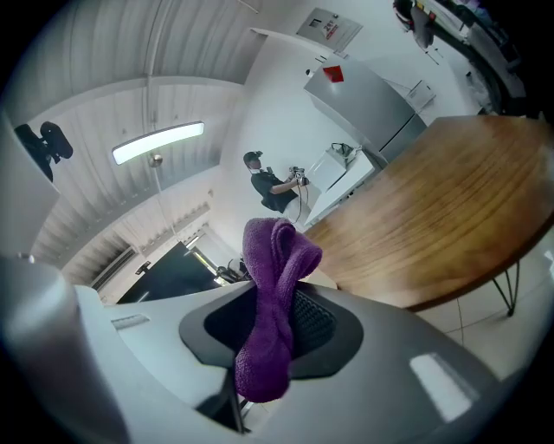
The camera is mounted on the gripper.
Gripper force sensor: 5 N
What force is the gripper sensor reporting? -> The gripper sensor is reporting 5 N.
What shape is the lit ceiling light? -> Long and narrow
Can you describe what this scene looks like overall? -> This is a tilted, wide-angle view of a white-walled room with a ridged ceiling and a long light. A purple cloth is held up close in the foreground, with a table to the right. A person in a dark top and a cap is further back, near a grey fridge.
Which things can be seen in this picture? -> A purple cloth, a wooden table, a grey fridge, a ceiling light, a dark screen-like panel and a person in a cap are in view.
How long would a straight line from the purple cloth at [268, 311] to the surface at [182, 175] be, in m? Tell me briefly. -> roughly 2.82 m
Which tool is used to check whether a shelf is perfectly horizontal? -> A spirit level
